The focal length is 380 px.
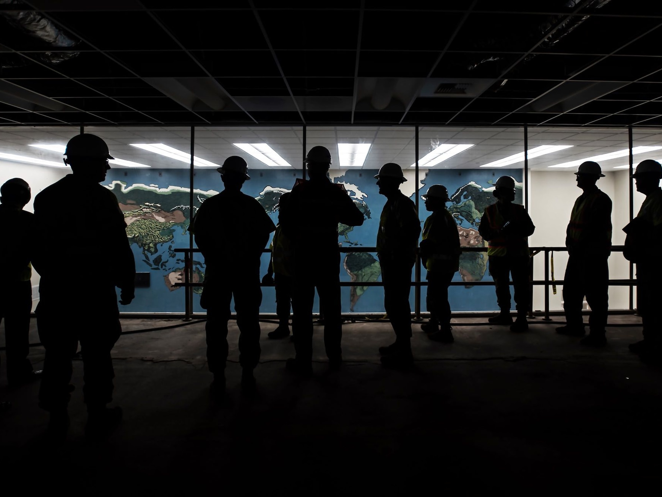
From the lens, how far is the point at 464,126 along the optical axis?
5.71 m

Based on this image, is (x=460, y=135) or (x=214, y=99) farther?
(x=460, y=135)

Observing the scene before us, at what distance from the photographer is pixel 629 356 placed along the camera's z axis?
369 cm

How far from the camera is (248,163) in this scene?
8053 millimetres

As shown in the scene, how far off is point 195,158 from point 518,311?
656 cm

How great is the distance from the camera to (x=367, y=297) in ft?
25.3

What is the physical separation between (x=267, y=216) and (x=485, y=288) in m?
4.18

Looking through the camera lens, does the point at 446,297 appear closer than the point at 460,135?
Yes

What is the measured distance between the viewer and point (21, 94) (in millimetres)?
4791

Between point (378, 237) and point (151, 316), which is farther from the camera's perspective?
point (151, 316)

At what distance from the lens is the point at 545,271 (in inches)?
215

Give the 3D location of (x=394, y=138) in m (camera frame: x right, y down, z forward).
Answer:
(1.04, -1.79, 6.18)

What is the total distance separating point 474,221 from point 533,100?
2503 millimetres

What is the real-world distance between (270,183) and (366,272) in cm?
257

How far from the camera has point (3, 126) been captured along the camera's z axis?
6072 millimetres

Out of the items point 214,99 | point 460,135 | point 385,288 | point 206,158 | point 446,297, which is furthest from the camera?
point 206,158

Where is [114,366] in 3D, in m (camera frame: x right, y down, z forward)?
(-2.04, 1.11, 3.68)

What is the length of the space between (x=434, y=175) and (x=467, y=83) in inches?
101

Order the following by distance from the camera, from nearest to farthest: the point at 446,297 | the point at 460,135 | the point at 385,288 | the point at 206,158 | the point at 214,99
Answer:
the point at 385,288
the point at 446,297
the point at 214,99
the point at 460,135
the point at 206,158

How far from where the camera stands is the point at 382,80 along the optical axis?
450 cm

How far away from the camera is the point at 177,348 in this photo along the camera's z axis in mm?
4265

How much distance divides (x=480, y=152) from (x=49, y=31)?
6401 millimetres

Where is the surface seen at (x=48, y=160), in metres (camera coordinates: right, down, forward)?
(-5.57, -1.74, 7.74)
